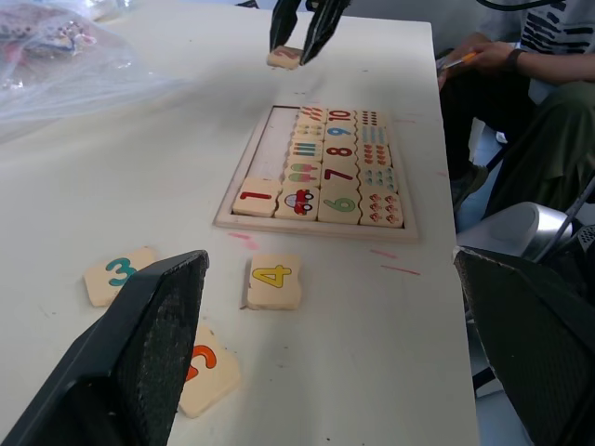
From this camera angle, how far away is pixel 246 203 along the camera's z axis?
0.812 ft

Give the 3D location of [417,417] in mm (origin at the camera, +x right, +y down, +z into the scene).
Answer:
(49, 81, 150)

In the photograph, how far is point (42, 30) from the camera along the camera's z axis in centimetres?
45.5

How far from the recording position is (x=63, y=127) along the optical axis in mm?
331

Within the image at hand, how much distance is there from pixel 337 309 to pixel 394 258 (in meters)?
0.05

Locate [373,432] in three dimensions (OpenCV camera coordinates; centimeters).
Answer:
(2.9, 8.4, 14.5)

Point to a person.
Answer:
[521, 111]

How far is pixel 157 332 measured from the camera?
6.8 cm

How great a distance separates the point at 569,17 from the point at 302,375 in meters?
1.19

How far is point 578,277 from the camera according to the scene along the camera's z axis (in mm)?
308

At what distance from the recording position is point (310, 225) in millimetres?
236

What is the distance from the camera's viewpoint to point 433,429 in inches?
5.78

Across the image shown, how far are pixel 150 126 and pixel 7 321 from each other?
217mm

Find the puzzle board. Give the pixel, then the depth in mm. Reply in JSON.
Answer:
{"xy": [316, 229], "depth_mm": 233}

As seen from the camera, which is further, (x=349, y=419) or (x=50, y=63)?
(x=50, y=63)

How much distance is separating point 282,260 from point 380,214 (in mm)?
78

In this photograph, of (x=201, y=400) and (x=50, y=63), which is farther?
(x=50, y=63)

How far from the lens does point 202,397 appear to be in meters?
0.15
